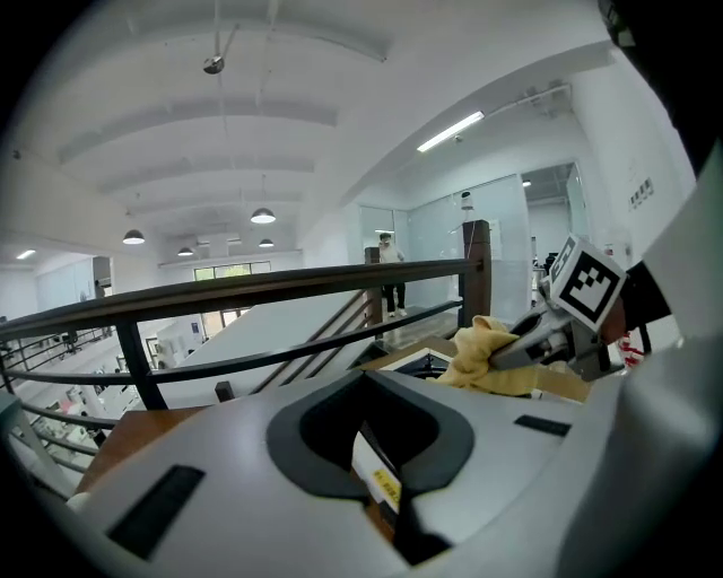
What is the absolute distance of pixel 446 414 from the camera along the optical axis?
0.052 meters

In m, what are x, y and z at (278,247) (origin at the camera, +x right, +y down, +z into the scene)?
(-3.000, -1.449, 5.629)

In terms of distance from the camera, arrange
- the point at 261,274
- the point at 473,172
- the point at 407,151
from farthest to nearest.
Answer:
the point at 473,172 > the point at 407,151 > the point at 261,274

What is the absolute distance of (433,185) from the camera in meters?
3.025

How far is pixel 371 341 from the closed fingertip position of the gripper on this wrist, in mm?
2297

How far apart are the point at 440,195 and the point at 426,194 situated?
0.341m

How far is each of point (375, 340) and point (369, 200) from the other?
9.030 feet

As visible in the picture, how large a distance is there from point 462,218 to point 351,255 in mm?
2186

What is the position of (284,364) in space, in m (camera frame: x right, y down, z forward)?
(-0.898, 0.870, 1.755)

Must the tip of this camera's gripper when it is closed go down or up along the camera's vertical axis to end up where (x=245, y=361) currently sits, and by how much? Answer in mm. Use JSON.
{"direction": "down", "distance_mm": 149}

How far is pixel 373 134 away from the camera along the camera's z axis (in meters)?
1.562

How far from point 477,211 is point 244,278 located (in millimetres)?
3352

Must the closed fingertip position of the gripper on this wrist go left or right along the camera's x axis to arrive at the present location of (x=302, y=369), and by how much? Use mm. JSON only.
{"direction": "left", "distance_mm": 721}

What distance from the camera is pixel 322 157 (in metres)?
2.973

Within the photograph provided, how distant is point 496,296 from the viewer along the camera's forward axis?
7.995ft

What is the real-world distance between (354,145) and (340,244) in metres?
1.768

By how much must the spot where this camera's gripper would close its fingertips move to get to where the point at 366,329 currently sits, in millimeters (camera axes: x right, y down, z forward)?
(6, 92, 483)

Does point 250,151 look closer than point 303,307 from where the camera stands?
No

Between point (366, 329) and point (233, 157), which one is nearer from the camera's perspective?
point (366, 329)

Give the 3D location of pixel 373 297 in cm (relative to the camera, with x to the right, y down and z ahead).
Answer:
(14.4, 12.3, 226.6)

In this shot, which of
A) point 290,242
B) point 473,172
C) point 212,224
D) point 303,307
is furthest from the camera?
point 290,242

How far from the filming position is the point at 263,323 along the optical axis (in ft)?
5.649

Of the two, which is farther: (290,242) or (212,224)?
(290,242)

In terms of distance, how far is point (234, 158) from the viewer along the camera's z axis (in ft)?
7.969

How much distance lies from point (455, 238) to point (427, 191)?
1.192 meters

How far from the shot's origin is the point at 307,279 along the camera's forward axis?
44.9cm

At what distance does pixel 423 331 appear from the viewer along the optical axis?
260.7 cm
